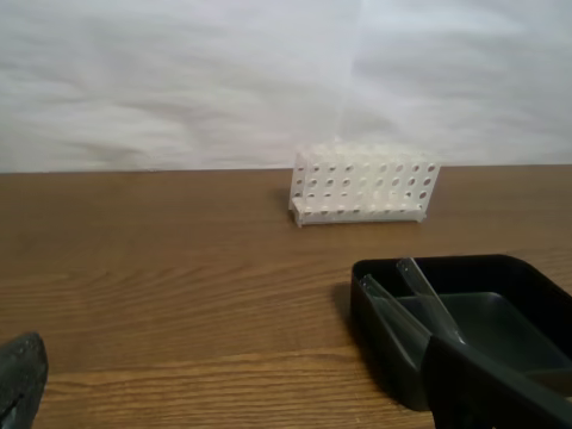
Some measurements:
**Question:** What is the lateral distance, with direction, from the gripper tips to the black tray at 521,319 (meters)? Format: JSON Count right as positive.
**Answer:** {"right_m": 0.262}

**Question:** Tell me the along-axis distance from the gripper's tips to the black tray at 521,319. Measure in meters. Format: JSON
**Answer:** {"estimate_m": 0.227}

